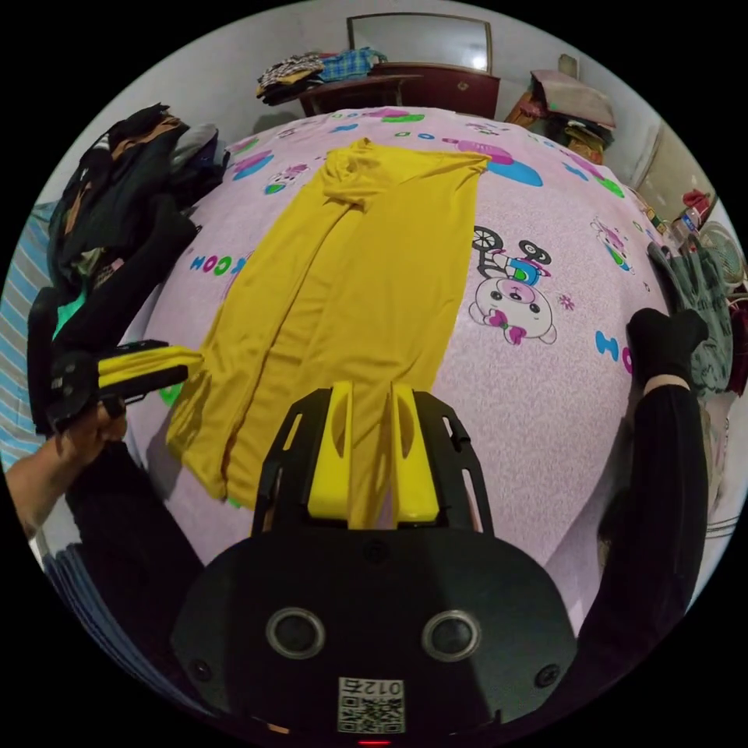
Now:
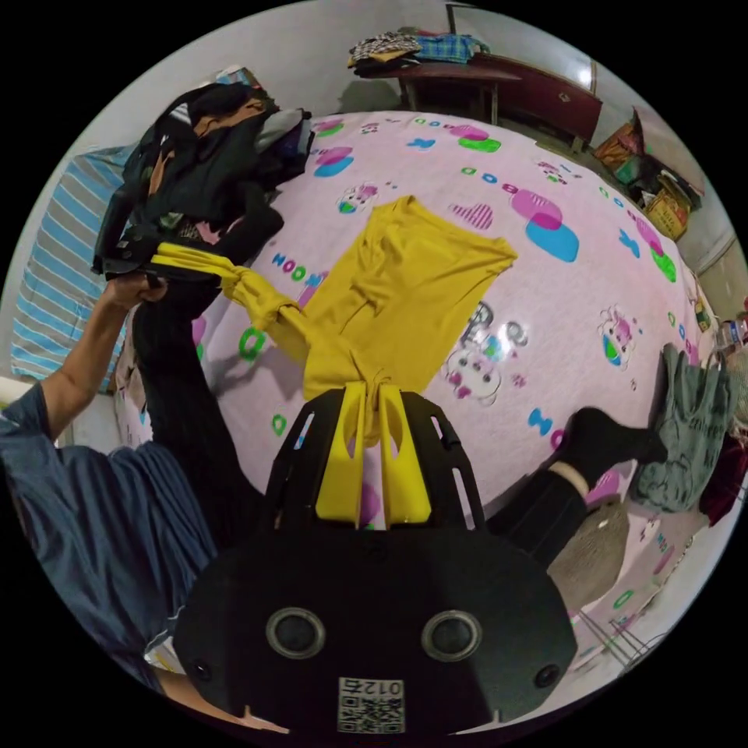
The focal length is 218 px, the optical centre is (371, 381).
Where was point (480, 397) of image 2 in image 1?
[539, 335]
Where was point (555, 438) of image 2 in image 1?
[625, 359]
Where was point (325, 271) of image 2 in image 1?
[253, 249]
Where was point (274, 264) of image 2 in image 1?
[193, 269]
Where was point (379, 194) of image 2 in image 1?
[310, 167]
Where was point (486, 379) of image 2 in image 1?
[534, 308]
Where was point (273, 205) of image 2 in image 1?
[189, 218]
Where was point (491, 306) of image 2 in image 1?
[493, 230]
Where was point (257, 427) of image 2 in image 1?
[204, 506]
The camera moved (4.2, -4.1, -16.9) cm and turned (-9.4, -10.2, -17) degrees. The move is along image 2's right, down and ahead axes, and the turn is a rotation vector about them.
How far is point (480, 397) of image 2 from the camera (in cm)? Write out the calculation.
Match in image 1: (539, 335)
Lens distortion: too large to triangulate
Depth by eye ≈ 31.1 cm
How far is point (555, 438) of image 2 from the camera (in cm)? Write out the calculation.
Match in image 1: (625, 359)
Lens distortion: too large to triangulate
Depth by eye ≈ 26.8 cm
